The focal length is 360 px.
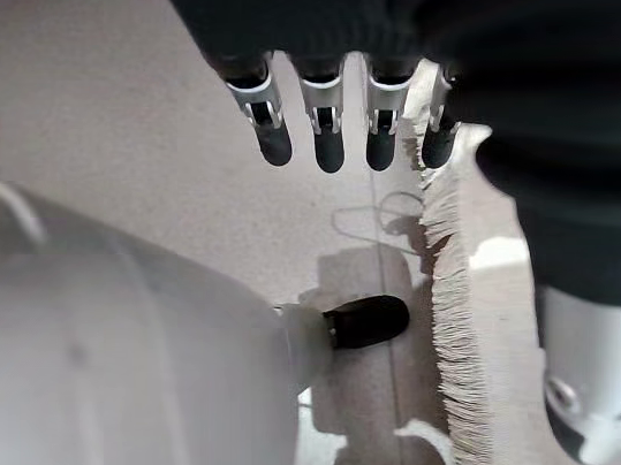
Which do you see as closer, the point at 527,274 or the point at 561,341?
the point at 561,341

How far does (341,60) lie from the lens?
0.127m

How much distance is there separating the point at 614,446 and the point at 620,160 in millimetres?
88

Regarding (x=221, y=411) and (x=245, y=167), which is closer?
(x=221, y=411)

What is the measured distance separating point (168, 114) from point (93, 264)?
1.993ft

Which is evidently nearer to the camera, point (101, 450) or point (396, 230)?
point (101, 450)

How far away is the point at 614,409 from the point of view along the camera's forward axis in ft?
0.265

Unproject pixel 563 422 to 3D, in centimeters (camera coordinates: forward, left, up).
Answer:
(9.5, -7.2, -5.4)

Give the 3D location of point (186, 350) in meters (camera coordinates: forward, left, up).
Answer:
(0.142, 0.049, -0.047)

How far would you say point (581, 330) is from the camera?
7.4 centimetres

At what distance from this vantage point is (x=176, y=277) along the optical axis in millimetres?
168

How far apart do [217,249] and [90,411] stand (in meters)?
0.516

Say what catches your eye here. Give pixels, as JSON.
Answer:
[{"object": "floor", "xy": [107, 132]}]

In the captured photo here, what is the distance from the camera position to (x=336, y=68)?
0.129 metres

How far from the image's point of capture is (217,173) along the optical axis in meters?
0.633

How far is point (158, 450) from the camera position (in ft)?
0.387

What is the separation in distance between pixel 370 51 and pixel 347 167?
0.531 m

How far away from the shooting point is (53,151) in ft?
2.292
